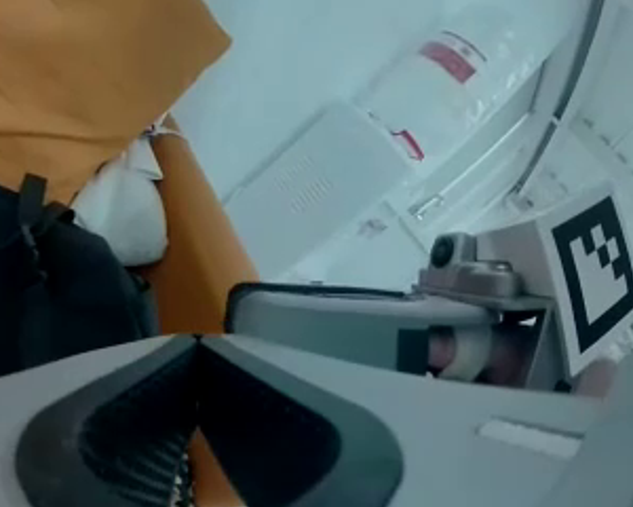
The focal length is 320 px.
Question: Judge whether the spot at pixel (x=184, y=298) lies more than 20cm away from the camera.
Answer: yep

Question: Can you tell me whether the spot at pixel (x=482, y=157) or the spot at pixel (x=250, y=237) is closer to the camera?
Answer: the spot at pixel (x=250, y=237)

Question: Give me the direct distance from the spot at pixel (x=125, y=393) to the spot at pixel (x=482, y=157). In centimeters, please. A rough figure will do.
Answer: 392cm

